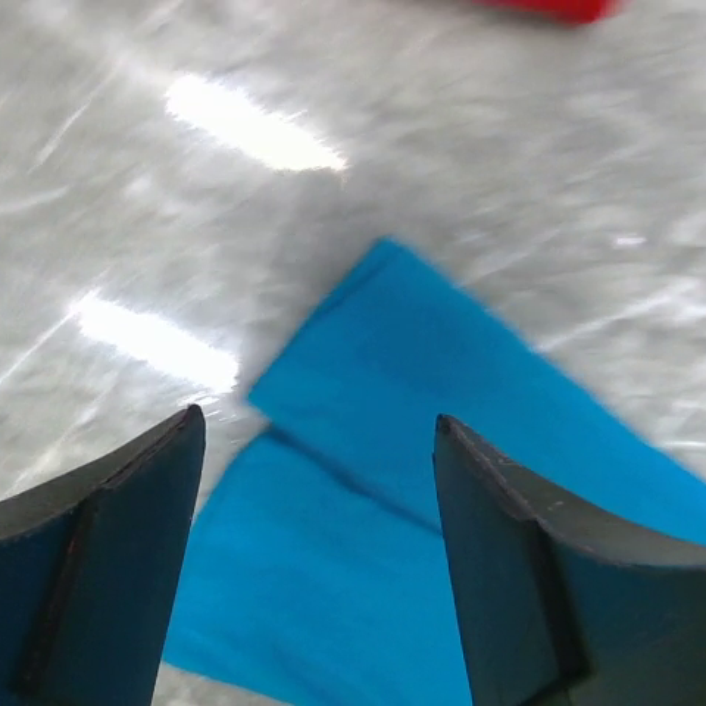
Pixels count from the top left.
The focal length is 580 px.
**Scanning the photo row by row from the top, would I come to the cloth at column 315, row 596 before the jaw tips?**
No.

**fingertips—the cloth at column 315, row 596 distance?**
Estimated at 16.7 cm.

